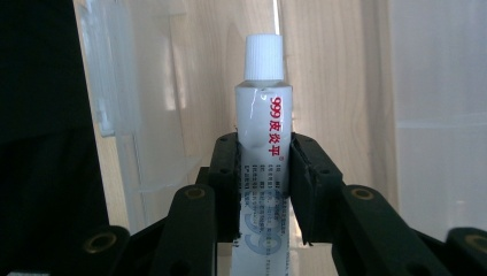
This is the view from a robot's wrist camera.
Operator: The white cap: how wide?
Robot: 1.3 cm
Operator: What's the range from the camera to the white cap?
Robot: 9.1 cm
